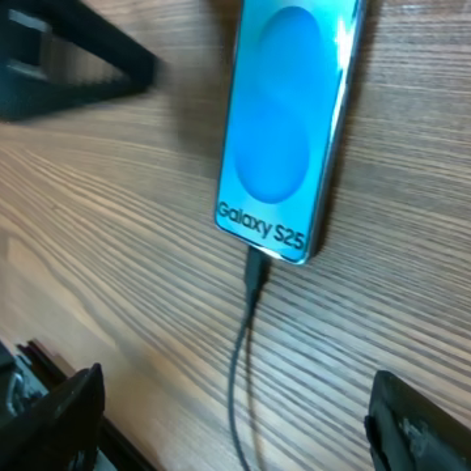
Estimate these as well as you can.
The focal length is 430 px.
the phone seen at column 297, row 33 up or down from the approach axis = Up.
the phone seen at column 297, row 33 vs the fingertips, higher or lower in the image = Higher.
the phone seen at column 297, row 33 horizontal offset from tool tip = Right by 3 cm.
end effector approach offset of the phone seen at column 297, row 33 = 15 cm.
